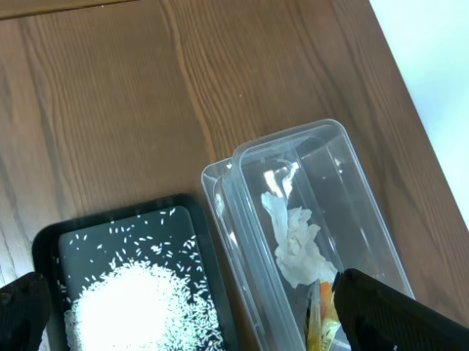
Please report the left/right offset of the shallow black rectangular tray at <45, 252> from the gripper. (Unit: centimeters) No need to be exact. Positive means right. Answer: -16
Determine if the end effector, advanced 10 cm along its pointing direction, would still be short of the shallow black rectangular tray at <45, 252>. Answer: Yep
